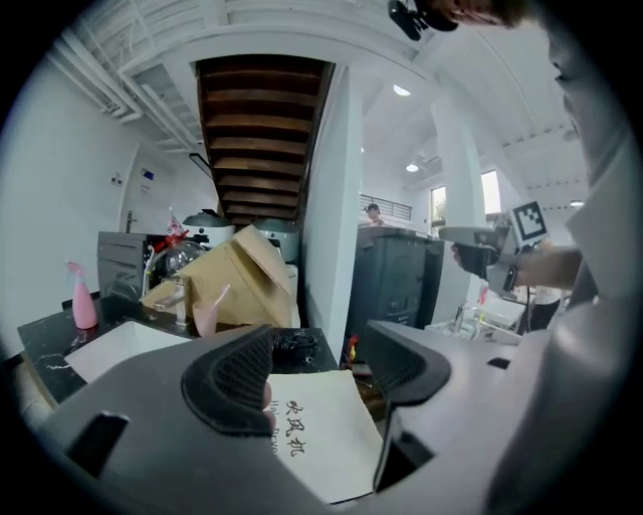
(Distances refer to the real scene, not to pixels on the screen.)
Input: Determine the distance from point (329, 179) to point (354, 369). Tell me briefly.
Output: Approximately 4.5 feet.
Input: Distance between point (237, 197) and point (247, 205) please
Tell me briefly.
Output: Roughly 0.8 feet in a straight line.
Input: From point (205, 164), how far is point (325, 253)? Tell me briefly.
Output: 10.0 feet or so.
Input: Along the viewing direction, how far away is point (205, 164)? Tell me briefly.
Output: 7.4 feet, roughly.
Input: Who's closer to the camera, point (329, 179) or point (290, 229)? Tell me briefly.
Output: The closer one is point (329, 179).
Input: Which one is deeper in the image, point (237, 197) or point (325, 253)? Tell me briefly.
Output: Point (237, 197).
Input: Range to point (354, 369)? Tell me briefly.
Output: I'd estimate 2.7 feet.
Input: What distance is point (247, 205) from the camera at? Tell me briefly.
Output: Close to 7.6 feet.
